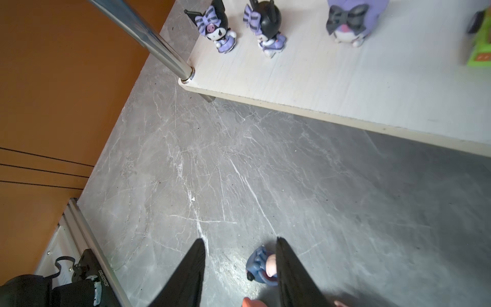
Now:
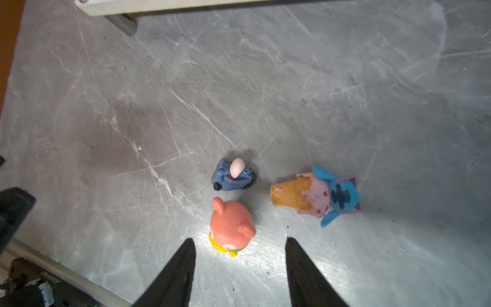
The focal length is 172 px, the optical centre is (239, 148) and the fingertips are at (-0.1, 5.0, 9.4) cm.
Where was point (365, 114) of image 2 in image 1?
[437, 266]
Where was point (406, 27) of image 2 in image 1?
out of view
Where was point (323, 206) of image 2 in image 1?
out of view
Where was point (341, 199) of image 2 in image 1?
out of view
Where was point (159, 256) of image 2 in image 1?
out of view
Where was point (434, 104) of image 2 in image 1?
out of view
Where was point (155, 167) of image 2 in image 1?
[201, 222]
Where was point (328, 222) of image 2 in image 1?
out of view
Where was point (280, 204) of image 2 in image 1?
out of view
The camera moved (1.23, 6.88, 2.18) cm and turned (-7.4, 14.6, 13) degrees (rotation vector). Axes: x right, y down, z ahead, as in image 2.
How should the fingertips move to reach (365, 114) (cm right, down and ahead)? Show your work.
Match in image 1: (437, 266)
Lens distortion: small, but non-square pixels can throw off triangulation
Depth ≈ 17.4 cm
Right of the camera ≈ 12.8 cm
Down from the camera ≈ -3.2 cm
Offset = (right, down, depth) − fingertips = (12.8, -3.2, 17.4) − (-0.1, 5.0, 9.4) = (12.9, -8.2, 8.0) cm
Between the fingers? no
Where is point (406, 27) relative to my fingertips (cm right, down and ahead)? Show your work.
Match in image 1: out of view, so can't triangulate
Depth ≈ 17.0 cm
Right of the camera ≈ 16.6 cm
Down from the camera ≈ -11.2 cm
Offset = (right, down, depth) − fingertips = (16.6, -11.2, 17.0) − (-0.1, 5.0, 9.4) = (16.7, -16.2, 7.6) cm
Between the fingers? no
